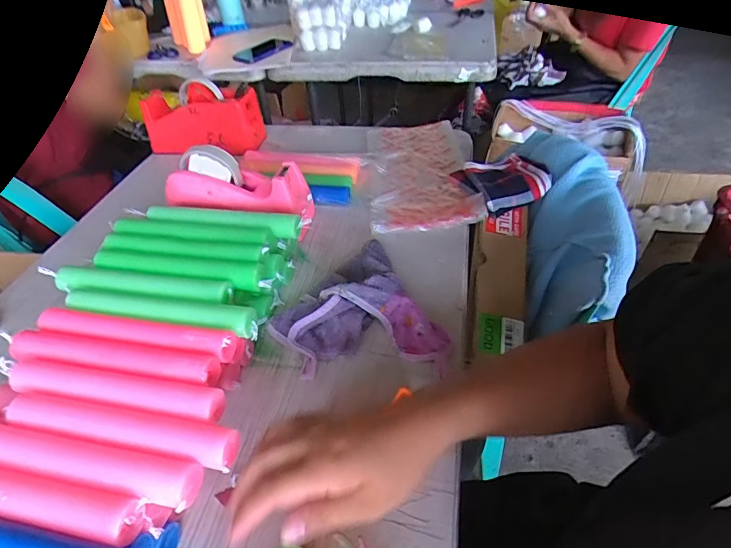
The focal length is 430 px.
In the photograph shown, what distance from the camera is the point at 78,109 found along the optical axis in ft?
3.249

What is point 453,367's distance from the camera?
432mm

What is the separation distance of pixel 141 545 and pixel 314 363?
0.197 meters

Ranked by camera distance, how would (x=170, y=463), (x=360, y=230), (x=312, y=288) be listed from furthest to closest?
(x=360, y=230) > (x=312, y=288) > (x=170, y=463)

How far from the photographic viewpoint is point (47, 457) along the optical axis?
0.313 m

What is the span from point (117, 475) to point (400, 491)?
0.199m

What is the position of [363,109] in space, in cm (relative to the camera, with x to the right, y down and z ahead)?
(-0.9, -80.3, 209.7)

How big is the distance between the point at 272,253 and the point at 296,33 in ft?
2.894

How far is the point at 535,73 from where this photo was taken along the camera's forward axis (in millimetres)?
1494

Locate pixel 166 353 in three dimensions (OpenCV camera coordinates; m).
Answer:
(-0.172, 0.069, 0.372)

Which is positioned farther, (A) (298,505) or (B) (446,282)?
(B) (446,282)

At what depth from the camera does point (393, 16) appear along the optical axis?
1.141 m

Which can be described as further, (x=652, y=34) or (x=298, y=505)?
(x=652, y=34)

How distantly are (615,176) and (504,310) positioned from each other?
73.0cm

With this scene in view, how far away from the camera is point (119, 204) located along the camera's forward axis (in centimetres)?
71.8

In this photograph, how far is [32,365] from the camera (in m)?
0.376

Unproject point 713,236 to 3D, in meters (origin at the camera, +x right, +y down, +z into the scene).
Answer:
(0.723, -0.079, 0.892)

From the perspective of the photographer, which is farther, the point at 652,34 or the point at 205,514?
the point at 652,34

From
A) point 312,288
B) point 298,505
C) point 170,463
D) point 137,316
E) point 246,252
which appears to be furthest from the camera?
point 312,288

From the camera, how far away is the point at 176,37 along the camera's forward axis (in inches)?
46.78

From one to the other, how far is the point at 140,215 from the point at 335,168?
0.285 metres

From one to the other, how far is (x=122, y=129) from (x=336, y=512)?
1.354 metres

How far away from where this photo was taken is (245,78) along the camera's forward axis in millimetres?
1109
